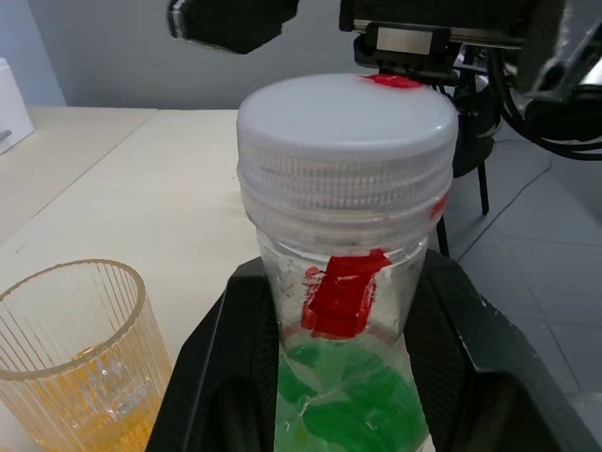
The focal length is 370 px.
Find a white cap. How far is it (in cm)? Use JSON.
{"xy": [326, 183], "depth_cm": 5.3}
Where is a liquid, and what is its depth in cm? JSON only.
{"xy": [343, 402], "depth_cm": 8.7}
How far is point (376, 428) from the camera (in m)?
0.09
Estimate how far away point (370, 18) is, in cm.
12.0
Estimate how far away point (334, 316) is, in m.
0.07
